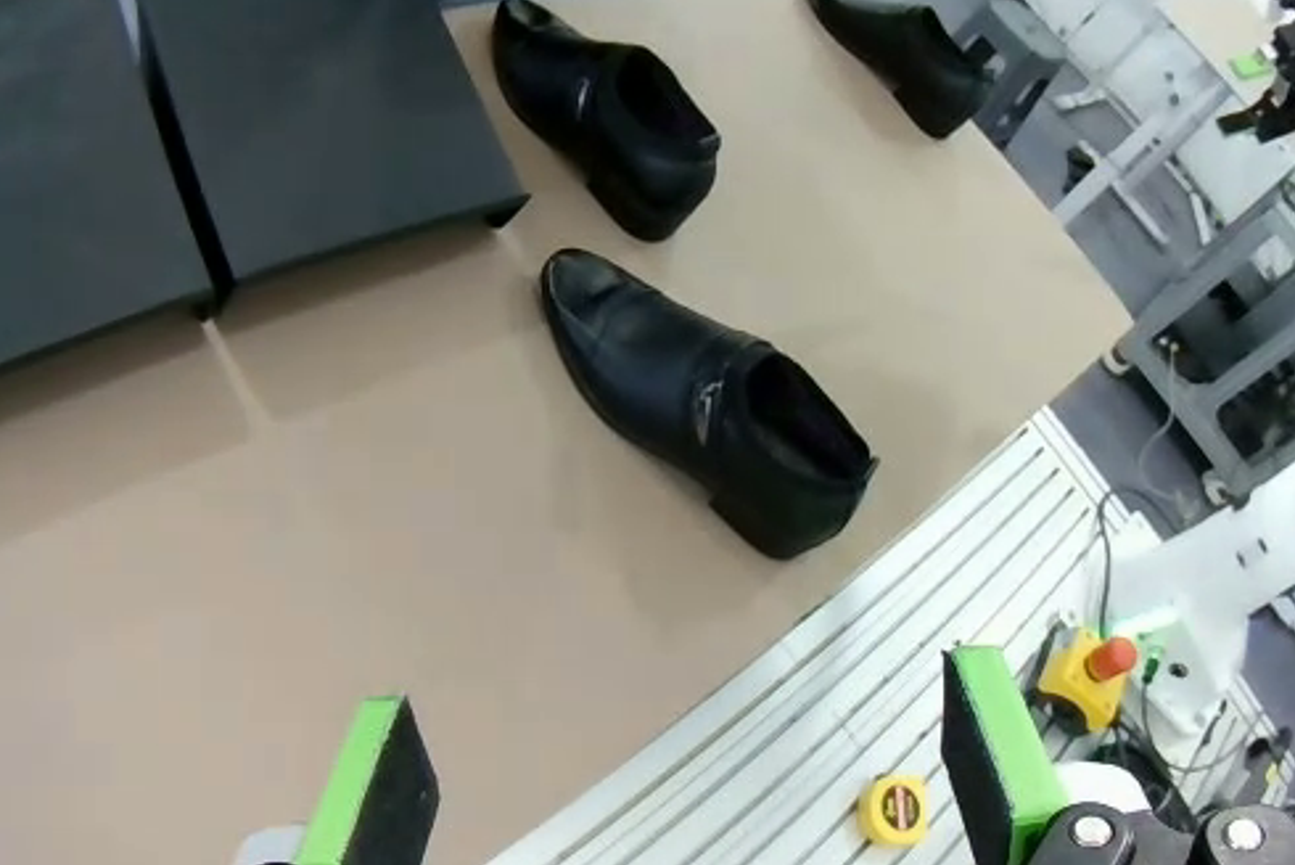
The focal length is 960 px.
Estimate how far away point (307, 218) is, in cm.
54.4
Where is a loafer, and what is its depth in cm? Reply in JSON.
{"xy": [905, 41], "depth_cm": 100.4}
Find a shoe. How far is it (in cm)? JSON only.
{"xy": [699, 392], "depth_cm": 60.6}
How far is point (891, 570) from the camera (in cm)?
87.8
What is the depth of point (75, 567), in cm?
44.7
